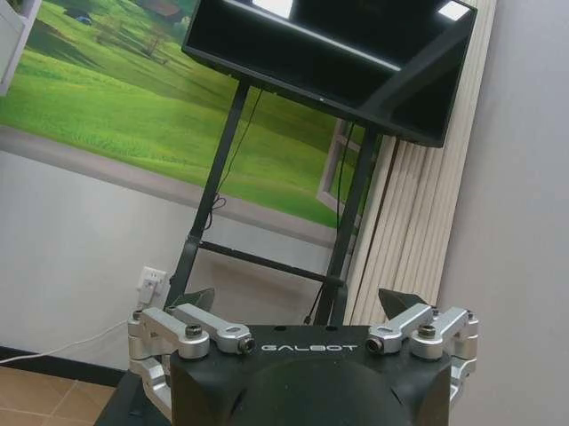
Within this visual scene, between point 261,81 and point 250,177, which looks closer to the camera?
point 261,81

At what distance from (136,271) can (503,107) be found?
60.85 inches

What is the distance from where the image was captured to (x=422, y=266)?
1.35 meters

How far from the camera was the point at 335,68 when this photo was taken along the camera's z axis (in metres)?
1.19

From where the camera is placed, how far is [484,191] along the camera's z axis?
1337 mm

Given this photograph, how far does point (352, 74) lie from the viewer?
119.9 cm

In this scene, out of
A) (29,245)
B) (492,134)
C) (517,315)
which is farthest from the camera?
(492,134)

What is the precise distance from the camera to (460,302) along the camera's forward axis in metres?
1.24

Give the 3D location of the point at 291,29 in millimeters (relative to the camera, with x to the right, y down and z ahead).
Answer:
(37, -627, 1158)

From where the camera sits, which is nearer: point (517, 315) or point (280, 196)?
point (517, 315)

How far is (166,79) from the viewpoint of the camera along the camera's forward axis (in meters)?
1.30

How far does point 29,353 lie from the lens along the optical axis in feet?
3.85

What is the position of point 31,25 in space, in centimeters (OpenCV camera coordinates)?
(-86.6, -66.8, 120.2)

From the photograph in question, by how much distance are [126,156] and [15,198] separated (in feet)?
1.27

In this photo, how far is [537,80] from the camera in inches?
49.28

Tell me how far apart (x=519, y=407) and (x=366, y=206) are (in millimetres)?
791

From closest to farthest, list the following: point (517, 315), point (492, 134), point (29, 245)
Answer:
point (517, 315) < point (29, 245) < point (492, 134)

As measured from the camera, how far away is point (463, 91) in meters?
1.44

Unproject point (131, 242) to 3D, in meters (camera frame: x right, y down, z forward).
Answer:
(-0.540, 0.097, 1.256)

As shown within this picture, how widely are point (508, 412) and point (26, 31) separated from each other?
1.99m

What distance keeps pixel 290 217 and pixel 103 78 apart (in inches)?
33.94

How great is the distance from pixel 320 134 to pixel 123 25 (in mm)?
849

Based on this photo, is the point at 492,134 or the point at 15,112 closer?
the point at 15,112
